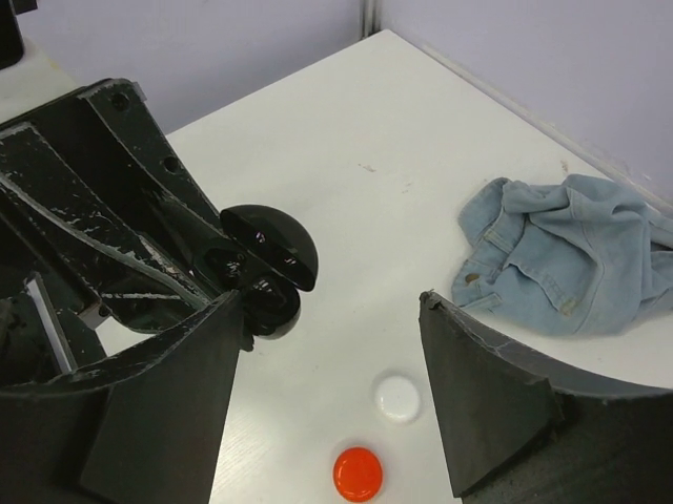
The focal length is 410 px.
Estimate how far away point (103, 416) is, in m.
0.06
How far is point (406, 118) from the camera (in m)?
0.68
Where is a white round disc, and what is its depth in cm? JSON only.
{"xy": [400, 397], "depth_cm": 44.9}
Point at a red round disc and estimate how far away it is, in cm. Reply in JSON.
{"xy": [358, 474], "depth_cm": 39.8}
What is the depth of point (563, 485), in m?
0.06
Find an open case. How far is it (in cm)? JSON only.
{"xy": [268, 252], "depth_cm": 15.5}
